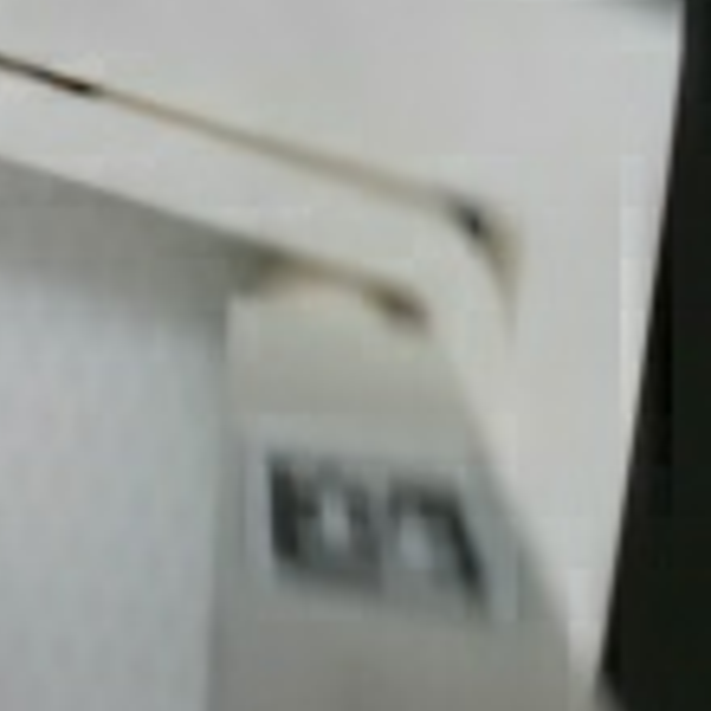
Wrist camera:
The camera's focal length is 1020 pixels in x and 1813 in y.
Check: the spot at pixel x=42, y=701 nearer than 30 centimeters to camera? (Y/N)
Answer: Y
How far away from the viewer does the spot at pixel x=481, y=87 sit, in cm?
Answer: 14.6 centimeters
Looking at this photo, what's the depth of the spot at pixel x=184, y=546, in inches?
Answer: 7.0 inches
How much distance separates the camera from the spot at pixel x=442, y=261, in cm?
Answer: 14.9 centimeters
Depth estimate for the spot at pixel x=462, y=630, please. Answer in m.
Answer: 0.084 meters
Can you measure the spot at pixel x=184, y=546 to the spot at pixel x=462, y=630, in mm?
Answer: 101 millimeters
